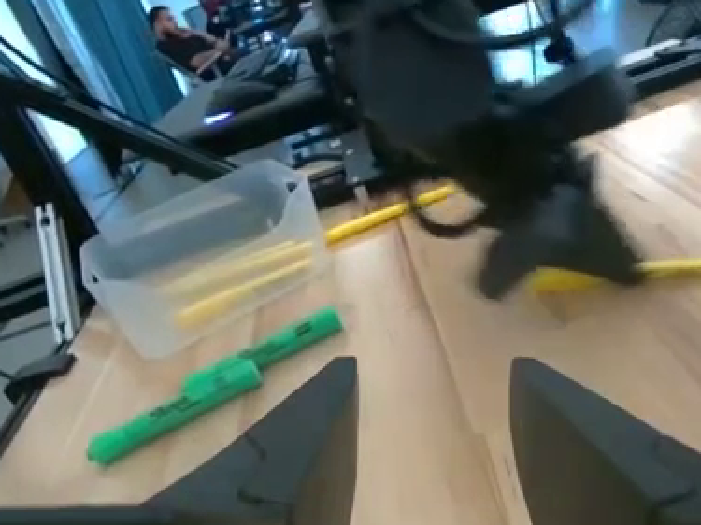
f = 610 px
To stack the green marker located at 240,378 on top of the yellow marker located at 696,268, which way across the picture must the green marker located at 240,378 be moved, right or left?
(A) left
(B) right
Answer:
B
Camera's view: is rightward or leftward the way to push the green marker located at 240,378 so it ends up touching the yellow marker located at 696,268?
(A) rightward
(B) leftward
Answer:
A
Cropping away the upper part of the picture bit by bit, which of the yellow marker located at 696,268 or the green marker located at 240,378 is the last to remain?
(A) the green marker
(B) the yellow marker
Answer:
A
